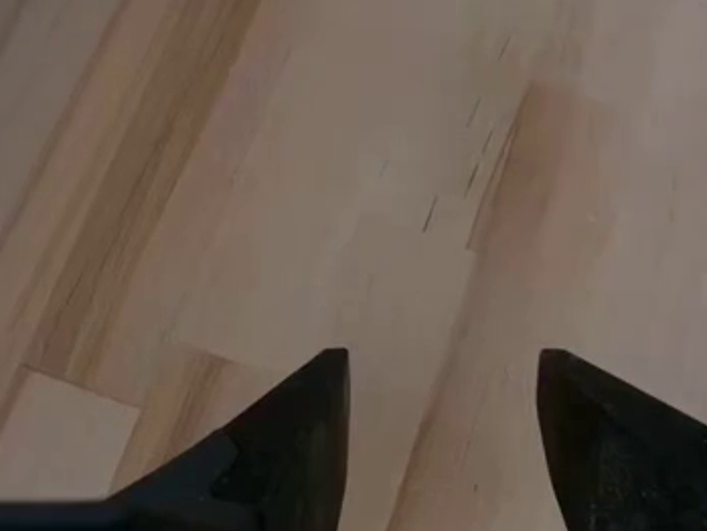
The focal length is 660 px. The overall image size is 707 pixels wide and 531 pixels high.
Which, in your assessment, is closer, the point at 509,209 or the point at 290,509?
the point at 290,509

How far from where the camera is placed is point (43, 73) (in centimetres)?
26.2

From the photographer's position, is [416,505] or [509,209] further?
[509,209]

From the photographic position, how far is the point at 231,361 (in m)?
0.234

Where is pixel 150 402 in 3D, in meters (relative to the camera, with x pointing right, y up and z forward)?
(-0.070, -0.048, 0.232)

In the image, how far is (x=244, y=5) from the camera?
266 mm

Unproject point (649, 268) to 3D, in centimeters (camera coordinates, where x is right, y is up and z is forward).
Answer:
(11.0, -0.1, 23.6)

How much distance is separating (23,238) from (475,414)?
17.5 cm

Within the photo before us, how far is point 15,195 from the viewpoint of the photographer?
0.822ft

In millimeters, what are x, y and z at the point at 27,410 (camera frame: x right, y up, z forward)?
(-112, -50, 233)

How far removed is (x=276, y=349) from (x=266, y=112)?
0.298ft

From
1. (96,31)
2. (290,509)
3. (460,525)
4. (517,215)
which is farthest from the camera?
(96,31)

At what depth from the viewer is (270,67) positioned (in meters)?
0.259

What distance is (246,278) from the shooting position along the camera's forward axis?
0.789ft

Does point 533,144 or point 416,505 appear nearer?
point 416,505

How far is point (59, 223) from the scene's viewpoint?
24.8 cm

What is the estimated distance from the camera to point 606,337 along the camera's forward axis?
0.231 metres

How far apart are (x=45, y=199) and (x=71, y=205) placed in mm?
10

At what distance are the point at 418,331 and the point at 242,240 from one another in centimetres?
7.2

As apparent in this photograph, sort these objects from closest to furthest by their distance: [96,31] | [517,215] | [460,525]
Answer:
[460,525] → [517,215] → [96,31]

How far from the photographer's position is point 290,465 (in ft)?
0.223

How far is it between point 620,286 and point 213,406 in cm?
15.2

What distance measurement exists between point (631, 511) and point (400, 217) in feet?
0.582
